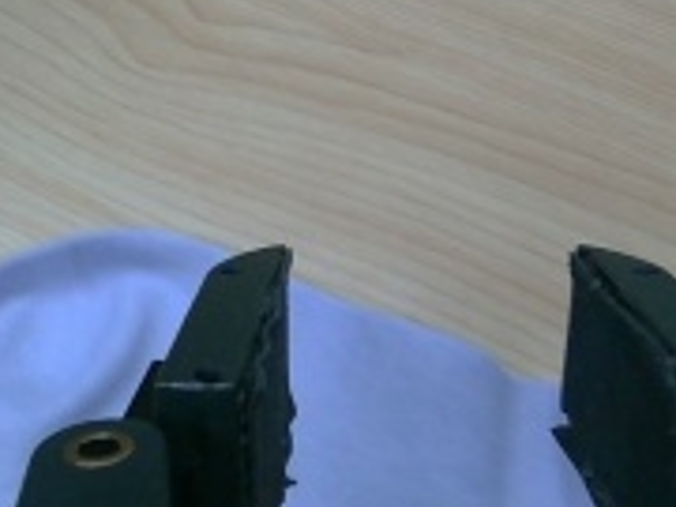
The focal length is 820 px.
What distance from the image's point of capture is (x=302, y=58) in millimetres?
247

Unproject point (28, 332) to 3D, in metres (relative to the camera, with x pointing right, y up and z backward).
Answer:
(-0.073, -0.019, -0.193)

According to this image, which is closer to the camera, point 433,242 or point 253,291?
point 253,291

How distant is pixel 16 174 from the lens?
22.8 centimetres

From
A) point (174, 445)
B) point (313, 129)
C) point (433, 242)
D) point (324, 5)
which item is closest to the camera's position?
point (174, 445)

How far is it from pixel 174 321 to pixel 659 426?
13.5cm

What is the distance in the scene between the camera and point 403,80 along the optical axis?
24.0 cm

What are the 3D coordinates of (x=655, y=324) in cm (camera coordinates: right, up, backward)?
(3.2, -0.7, -8.0)

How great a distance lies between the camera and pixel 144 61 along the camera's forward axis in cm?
25.1

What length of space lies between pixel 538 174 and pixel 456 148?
2.4 cm

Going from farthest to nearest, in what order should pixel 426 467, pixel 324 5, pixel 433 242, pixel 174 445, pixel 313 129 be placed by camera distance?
pixel 324 5
pixel 313 129
pixel 433 242
pixel 426 467
pixel 174 445

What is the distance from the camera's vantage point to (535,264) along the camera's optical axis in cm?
20.0

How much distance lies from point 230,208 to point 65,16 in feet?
0.329

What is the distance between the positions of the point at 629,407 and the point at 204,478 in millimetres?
43

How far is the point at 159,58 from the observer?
0.826ft

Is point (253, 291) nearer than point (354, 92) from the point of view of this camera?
Yes

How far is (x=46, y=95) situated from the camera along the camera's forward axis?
24.5 cm

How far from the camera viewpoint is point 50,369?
188mm

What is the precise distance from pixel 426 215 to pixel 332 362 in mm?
51

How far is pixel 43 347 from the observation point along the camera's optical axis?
191 mm

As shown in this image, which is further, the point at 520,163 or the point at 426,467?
the point at 520,163

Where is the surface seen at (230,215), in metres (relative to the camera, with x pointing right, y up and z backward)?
(-0.028, 0.010, -0.215)

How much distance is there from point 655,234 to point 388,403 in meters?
0.083
